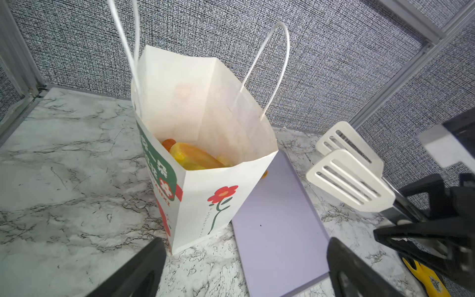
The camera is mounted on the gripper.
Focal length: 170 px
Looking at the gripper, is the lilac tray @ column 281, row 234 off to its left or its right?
right
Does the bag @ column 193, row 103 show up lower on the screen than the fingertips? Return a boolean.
False
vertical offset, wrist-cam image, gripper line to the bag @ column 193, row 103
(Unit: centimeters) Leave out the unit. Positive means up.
1.9
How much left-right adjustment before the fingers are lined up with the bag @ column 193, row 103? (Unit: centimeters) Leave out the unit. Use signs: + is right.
-9.7
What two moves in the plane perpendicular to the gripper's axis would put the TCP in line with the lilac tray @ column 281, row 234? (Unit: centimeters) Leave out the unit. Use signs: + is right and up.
[9.6, -27.2]
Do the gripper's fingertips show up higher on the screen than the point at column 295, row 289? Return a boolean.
True
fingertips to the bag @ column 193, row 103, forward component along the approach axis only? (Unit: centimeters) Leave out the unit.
27.0
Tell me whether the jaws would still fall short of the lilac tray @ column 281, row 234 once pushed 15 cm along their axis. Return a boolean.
True
